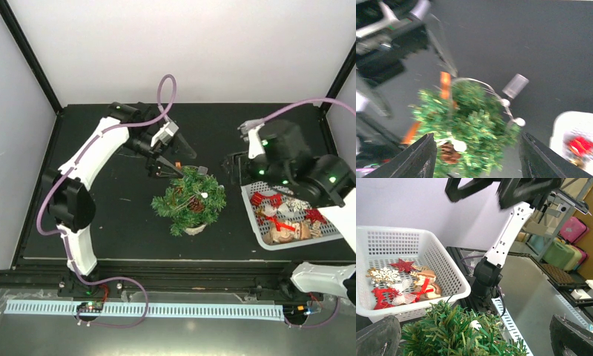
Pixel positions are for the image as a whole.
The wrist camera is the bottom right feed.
Input: Is point 451,190 farther from the camera than the red star at 404,265? True or false?
Output: False
Input: What depth would a depth sensor at the camera report for the white snowflake at 383,274, in centimeters? Just the number.
Output: 50
Input: How much distance lies between point 513,212 and the white snowflake at 383,274, point to point, in centimeters? Just the number.
Output: 43
Input: how far away is point 546,256 from the camera in this shot
[centimeters] Just the number.
Output: 291
